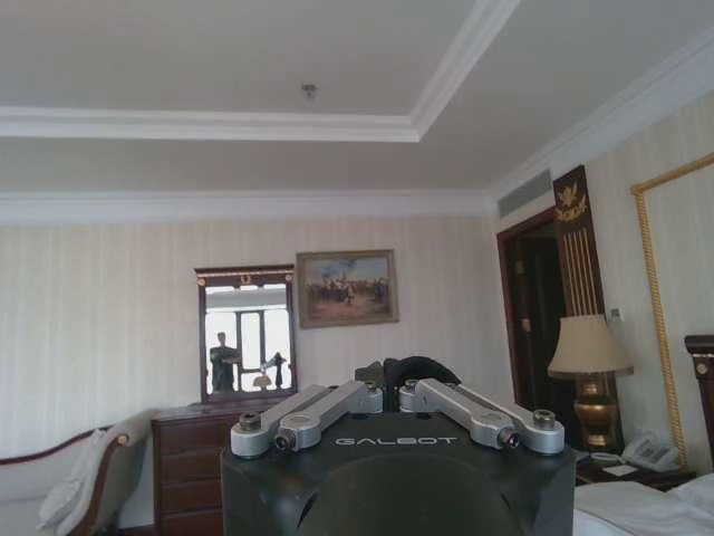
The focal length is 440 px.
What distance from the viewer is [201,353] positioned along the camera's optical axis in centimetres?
325.1

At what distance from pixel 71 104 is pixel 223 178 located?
104.0 centimetres

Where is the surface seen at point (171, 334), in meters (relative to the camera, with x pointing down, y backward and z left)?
(0.450, -3.277, 1.403)

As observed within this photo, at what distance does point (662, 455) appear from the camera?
2018 mm

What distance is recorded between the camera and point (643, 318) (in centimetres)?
235.1

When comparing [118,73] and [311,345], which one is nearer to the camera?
[118,73]

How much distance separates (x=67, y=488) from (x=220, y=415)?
0.903 metres

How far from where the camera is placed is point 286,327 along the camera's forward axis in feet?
11.166

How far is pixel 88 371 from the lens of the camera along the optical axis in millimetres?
3135

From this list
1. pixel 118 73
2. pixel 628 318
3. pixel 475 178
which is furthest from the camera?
pixel 475 178

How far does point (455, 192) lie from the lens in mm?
3842

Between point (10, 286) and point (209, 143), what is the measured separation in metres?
1.889

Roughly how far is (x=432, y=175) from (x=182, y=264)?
2.056 metres

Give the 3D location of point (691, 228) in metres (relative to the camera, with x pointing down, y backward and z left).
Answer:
(-0.217, -2.070, -1.574)

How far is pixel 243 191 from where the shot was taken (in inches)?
136.64

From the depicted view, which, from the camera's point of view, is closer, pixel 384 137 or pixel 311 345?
pixel 384 137

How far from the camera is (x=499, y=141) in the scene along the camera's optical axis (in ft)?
9.503

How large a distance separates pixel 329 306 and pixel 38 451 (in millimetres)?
2251

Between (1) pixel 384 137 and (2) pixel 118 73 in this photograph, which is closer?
(2) pixel 118 73

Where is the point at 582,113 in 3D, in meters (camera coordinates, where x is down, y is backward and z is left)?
(-0.953, -2.591, -1.325)

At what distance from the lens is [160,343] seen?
325.2 cm

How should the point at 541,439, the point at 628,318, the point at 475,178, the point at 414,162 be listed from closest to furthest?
the point at 541,439
the point at 628,318
the point at 414,162
the point at 475,178

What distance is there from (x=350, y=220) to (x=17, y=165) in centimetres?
228.3
